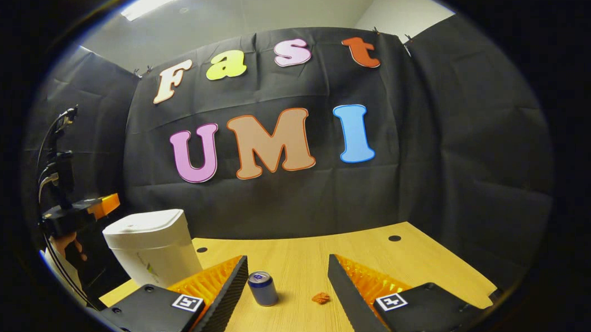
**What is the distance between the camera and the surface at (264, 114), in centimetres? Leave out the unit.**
80.5

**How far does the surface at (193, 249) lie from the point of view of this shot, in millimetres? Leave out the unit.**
411

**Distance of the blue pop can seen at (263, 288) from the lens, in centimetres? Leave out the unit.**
32.1

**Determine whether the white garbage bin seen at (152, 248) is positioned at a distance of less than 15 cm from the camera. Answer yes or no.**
no

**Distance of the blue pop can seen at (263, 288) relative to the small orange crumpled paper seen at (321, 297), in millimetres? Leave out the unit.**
154

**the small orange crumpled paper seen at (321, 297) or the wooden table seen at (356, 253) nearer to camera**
small orange crumpled paper

